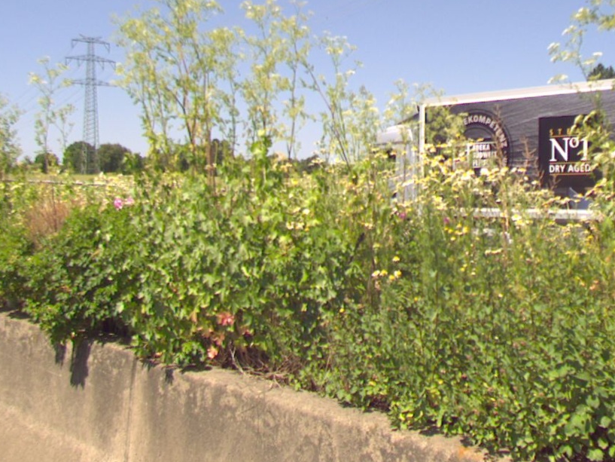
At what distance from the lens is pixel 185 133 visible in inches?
154

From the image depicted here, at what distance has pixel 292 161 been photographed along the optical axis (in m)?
3.19

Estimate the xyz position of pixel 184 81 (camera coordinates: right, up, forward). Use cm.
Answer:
(-57, 68, 354)

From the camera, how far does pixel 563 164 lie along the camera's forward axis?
2.79 meters

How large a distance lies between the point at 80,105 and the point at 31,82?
354 millimetres

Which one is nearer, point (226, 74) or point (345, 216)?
point (345, 216)

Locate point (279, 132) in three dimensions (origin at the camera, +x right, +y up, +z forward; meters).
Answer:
(-0.12, 0.46, 3.54)

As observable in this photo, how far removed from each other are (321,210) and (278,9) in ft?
3.64

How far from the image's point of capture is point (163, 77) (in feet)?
12.1

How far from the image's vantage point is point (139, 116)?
11.4ft

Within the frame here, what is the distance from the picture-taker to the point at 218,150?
366cm

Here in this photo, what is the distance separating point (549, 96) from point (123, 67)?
41.8 ft

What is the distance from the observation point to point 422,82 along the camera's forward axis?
3.41 meters

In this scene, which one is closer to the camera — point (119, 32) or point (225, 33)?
point (225, 33)

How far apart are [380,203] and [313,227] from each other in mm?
282

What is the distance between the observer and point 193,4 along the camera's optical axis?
11.0 ft

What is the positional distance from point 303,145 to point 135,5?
96 cm

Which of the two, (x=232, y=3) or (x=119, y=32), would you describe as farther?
(x=119, y=32)

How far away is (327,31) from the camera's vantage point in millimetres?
3524

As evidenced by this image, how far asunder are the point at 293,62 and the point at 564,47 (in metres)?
1.29

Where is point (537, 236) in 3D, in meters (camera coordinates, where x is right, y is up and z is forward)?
(0.86, -0.02, 2.72)

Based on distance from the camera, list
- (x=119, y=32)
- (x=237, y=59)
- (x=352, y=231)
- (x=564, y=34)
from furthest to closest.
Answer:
(x=119, y=32)
(x=237, y=59)
(x=352, y=231)
(x=564, y=34)

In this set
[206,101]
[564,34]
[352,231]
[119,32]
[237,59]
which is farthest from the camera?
[119,32]
